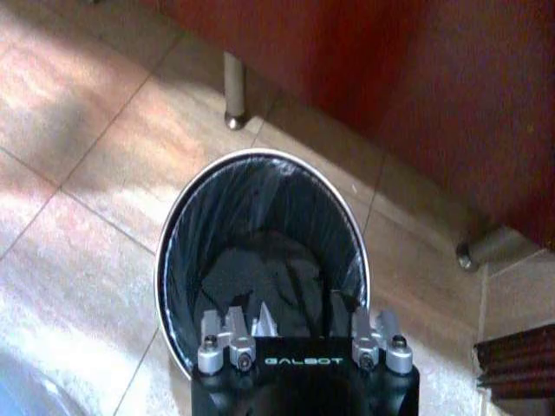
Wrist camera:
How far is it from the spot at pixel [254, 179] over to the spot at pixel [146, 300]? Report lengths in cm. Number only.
33.4
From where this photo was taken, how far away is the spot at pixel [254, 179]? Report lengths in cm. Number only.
46.1
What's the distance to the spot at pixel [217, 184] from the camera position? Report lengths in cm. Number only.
43.9
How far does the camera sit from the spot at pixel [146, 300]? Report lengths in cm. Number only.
60.2
